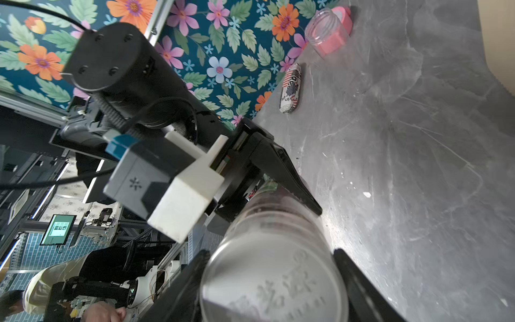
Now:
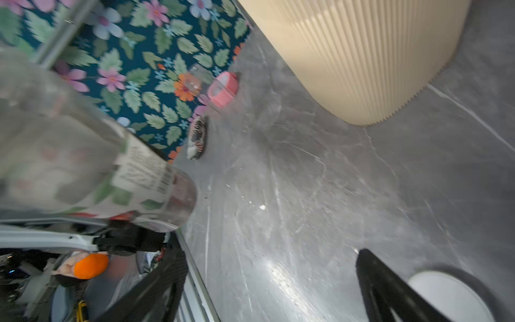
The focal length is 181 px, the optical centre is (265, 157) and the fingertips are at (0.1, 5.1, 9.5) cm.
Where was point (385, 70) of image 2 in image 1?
out of view
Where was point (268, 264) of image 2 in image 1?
[365, 253]
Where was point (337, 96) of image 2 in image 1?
out of view
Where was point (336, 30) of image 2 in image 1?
out of view
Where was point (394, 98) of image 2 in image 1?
out of view
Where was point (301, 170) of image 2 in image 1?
[436, 172]
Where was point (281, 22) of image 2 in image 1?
out of view
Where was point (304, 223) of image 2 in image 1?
[425, 235]
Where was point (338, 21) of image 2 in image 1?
out of view
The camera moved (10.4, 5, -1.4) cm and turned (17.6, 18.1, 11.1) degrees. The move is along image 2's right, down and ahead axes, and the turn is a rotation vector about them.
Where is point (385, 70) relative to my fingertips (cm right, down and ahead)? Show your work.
In image 1: out of view, so can't triangulate
Depth by eye ~ 20.5 cm
Right of the camera ~ 13.5 cm
Down from the camera ~ -9.2 cm
From the fingertips = (right, down, depth) - fingertips = (13.5, -9.2, 20.5) - (0.1, 5.1, 9.5) = (13.4, -14.3, 11.0) cm
Between the fingers? no
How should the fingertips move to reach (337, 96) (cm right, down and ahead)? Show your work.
In image 1: out of view, so can't triangulate
Depth by eye ~ 25.5 cm
Right of the camera ~ 10.1 cm
Down from the camera ~ -7.9 cm
From the fingertips = (right, down, depth) - fingertips = (10.1, -7.9, 25.5) - (0.1, 5.1, 9.5) = (10.0, -13.0, 16.0) cm
Between the fingers? no
